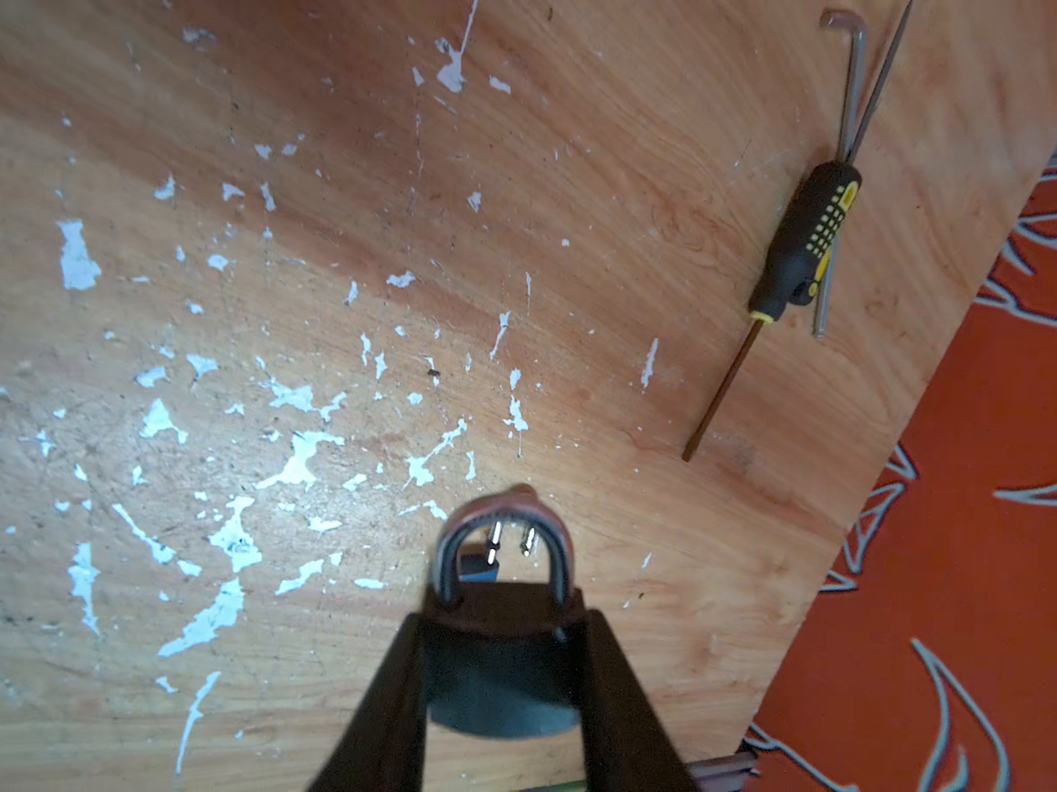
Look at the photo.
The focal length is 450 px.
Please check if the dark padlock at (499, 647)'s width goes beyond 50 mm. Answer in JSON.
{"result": false}

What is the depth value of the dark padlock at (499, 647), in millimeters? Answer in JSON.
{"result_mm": 81}

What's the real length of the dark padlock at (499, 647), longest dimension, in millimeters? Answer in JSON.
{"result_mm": 44}

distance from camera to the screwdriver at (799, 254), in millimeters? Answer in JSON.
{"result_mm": 269}

